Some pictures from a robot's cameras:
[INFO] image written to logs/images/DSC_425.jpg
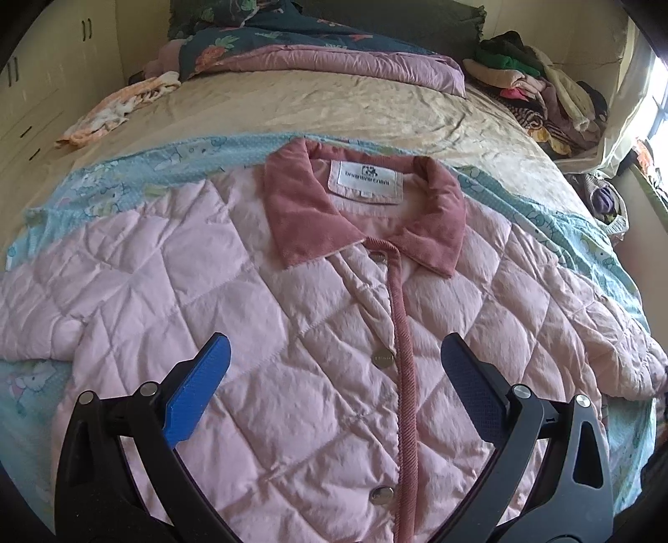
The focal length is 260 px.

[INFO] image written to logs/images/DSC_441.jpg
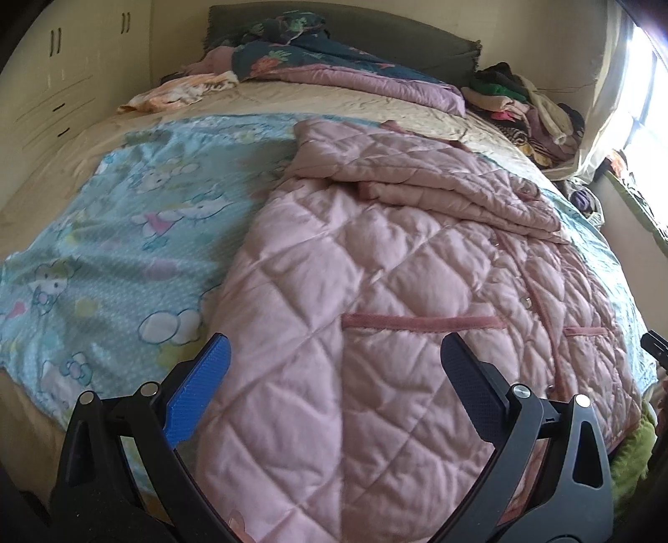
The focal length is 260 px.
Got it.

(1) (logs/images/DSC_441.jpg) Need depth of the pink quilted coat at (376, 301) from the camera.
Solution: Estimated at 17.9 cm.
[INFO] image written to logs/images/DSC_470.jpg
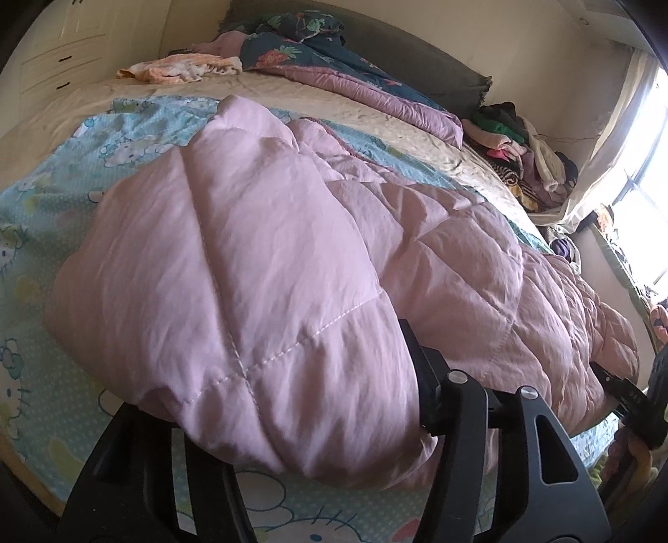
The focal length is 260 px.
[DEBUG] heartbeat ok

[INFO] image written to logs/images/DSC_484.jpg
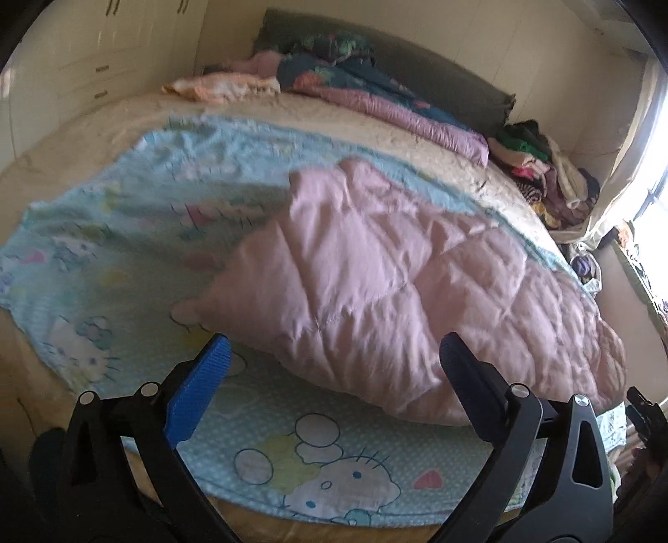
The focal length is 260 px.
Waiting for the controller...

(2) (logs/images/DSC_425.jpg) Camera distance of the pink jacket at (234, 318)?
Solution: Approximately 17.9 cm.
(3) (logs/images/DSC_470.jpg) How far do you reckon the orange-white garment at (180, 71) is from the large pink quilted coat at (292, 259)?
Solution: Looks like 96.2 cm.
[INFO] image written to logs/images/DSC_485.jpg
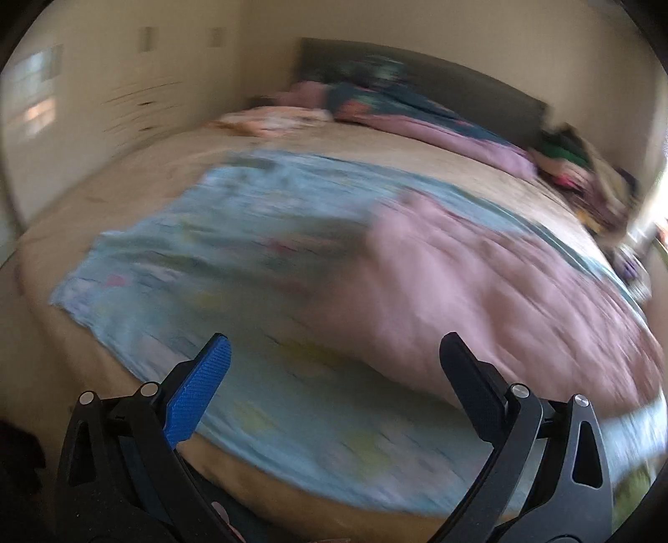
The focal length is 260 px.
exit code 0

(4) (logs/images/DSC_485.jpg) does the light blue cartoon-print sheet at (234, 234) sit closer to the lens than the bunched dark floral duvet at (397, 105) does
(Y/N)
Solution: Y.
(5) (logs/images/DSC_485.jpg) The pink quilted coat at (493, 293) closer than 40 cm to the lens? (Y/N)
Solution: Y.
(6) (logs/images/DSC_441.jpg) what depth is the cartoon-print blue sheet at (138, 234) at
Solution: Close to 21.6 cm.
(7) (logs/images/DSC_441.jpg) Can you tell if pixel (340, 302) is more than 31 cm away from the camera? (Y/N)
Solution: N.
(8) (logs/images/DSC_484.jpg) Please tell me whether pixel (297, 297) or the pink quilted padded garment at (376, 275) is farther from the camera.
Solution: The pink quilted padded garment at (376, 275), by depth.
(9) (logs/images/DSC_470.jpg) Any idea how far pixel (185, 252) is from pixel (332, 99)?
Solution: They're about 101.7 cm apart.
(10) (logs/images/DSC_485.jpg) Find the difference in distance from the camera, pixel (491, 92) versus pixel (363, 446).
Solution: Roughly 118.0 cm.
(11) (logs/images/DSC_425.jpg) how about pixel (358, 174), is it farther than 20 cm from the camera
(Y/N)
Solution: Y.
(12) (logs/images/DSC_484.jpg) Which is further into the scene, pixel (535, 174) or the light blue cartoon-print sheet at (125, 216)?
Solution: It would be pixel (535, 174).
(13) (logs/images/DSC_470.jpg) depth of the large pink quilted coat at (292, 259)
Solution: I'd say 6.8 cm.
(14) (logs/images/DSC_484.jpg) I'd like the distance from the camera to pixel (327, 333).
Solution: Close to 12.2 cm.
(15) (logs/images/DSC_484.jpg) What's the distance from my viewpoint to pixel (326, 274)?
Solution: Maybe 12.9 cm.
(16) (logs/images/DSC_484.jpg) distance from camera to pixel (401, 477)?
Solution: Estimated at 15.3 cm.
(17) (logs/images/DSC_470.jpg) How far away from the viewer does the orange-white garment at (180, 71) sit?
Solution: Depth: 55.9 cm.
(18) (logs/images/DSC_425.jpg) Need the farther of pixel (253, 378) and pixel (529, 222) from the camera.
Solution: Pixel (529, 222) is the farther one.
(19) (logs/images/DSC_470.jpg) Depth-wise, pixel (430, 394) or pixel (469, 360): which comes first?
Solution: I'd say pixel (430, 394).
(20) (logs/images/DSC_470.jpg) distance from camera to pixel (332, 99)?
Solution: Somewhere near 84.5 cm.
